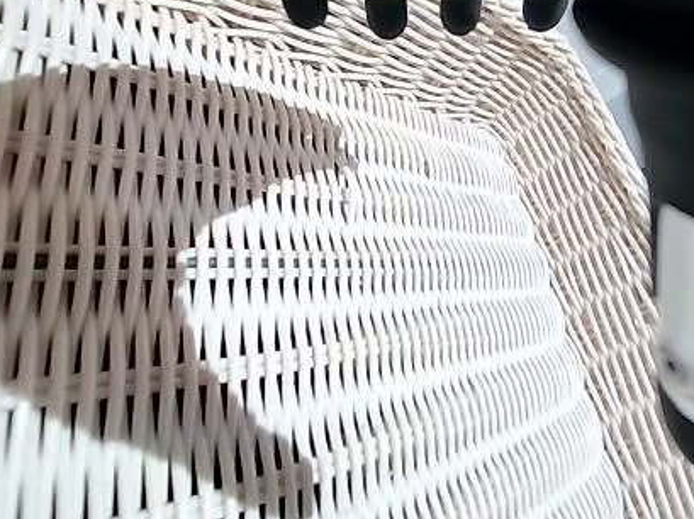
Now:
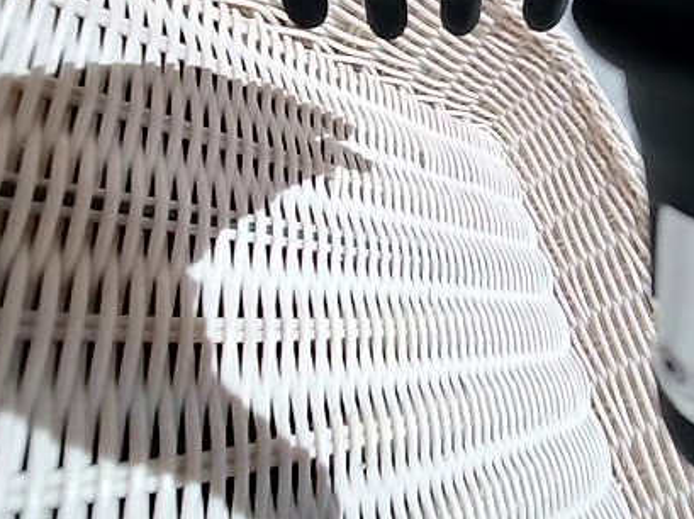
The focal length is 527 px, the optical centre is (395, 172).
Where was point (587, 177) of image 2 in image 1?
[581, 173]
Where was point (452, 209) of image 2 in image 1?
[455, 215]
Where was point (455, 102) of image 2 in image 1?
[455, 105]
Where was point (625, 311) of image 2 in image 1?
[616, 300]
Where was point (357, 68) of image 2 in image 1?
[363, 84]
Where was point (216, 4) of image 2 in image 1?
[230, 39]
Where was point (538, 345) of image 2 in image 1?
[536, 337]
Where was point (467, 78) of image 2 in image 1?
[466, 83]
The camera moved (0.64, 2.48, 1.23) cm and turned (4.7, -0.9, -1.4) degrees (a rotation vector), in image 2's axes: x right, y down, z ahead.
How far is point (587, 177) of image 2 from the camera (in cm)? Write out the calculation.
Match in image 1: (581, 173)
Lens distortion: small
With the camera's turn undone = (581, 173) rotated by (-4.7, 0.9, 1.4) degrees = (590, 221)
Parallax in y = 221 - 177 = 44 px
Pixels from centre = 221 - 172 = 49 px
Depth = (focal length * move down - pixels from centre * move ahead) / parallax = (527 * 2.48 - 49 * 1.23) / 44 = (1306.96 - 60.27) / 44 = 1246.69 / 44 = 28.3 cm
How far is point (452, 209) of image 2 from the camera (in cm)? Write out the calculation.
Match in image 1: (455, 215)
Lens distortion: small
With the camera's turn undone = (455, 215) rotated by (-4.7, 0.9, 1.4) degrees = (462, 261)
Parallax in y = 261 - 209 = 52 px
Pixels from centre = 261 - 172 = 89 px
Depth = (focal length * move down - pixels from centre * move ahead) / parallax = (527 * 2.48 - 89 * 1.23) / 52 = (1306.96 - 109.47) / 52 = 1197.49 / 52 = 23.0 cm
